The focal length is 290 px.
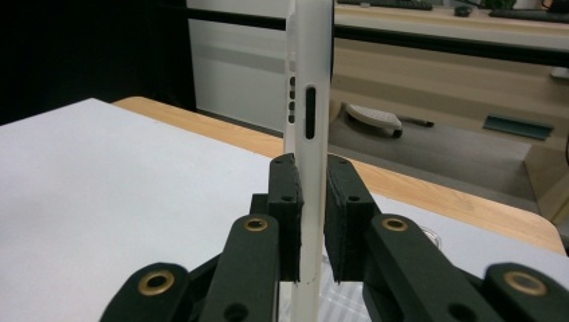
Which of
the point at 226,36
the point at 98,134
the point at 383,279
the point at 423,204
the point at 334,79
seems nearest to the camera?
the point at 383,279

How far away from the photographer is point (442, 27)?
3.482 ft

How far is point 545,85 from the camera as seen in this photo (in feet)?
3.380

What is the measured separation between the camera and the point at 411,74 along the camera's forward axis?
1234mm

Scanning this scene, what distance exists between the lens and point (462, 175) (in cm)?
150.1

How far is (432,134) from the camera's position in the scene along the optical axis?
1883 mm

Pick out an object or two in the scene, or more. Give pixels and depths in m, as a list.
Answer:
- phone case [309, 101]: 0.077 m

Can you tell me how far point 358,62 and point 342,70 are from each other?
0.085 metres

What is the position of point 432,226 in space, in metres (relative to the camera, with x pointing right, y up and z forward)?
(0.167, -0.074, 0.325)

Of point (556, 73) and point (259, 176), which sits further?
point (556, 73)

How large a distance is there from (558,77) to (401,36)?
1.962ft

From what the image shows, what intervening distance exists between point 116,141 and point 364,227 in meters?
0.478

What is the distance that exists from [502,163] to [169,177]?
1843mm

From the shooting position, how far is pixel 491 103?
114.2 cm

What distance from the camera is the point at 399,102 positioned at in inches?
51.96

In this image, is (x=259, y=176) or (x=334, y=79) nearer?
(x=259, y=176)

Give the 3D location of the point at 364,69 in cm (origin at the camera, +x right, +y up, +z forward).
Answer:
(36.5, 41.5, 131.8)

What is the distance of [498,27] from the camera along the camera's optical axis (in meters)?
1.000
